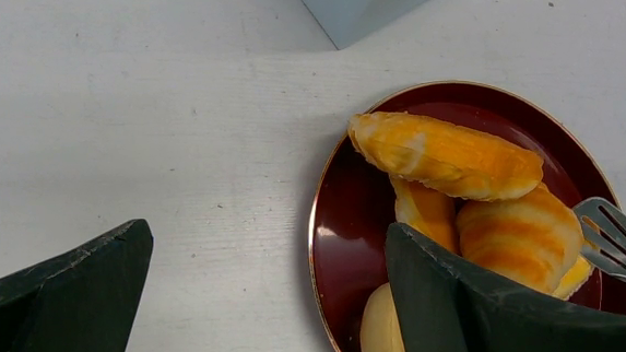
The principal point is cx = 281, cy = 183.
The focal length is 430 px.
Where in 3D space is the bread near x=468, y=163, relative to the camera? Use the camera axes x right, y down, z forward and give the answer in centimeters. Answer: (10.9, -1.2, 24.8)
